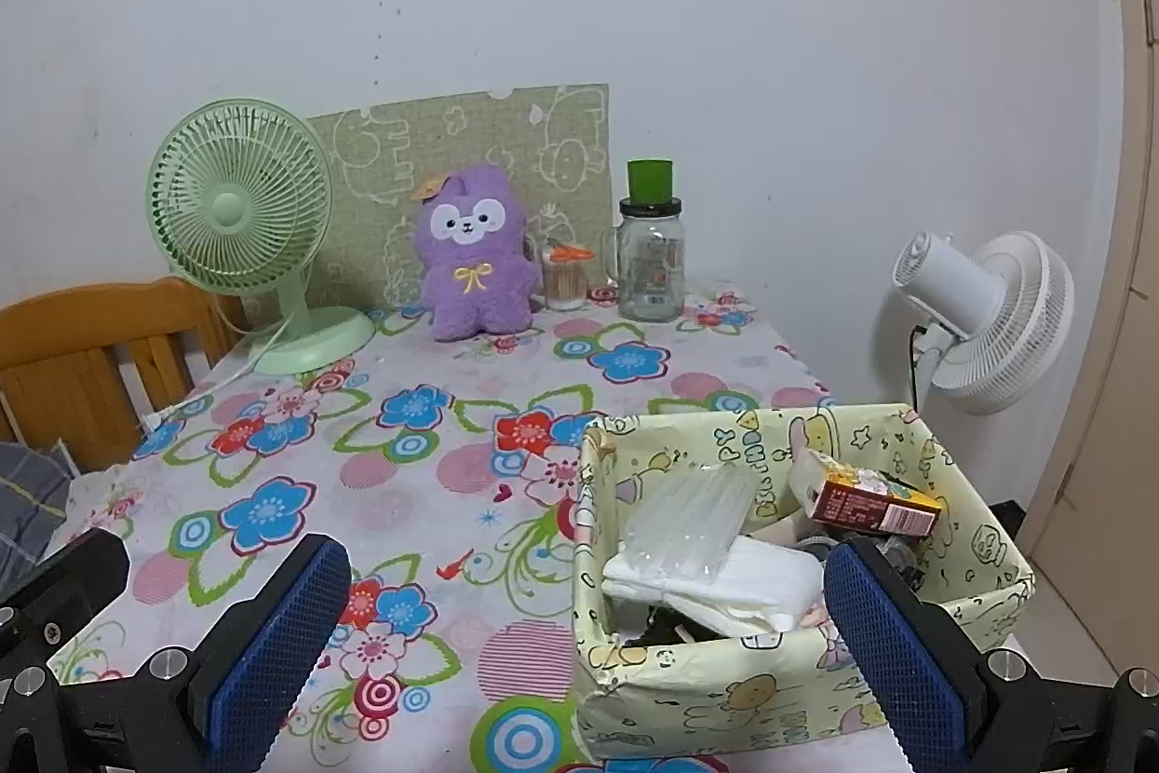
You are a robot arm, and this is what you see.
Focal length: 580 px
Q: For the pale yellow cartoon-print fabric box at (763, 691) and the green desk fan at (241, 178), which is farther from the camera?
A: green desk fan
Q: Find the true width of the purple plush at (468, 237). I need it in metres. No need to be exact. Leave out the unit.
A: 0.13
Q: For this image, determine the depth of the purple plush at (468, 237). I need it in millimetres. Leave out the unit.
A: 652
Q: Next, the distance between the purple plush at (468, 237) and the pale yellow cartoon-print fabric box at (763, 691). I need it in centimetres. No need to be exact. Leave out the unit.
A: 59
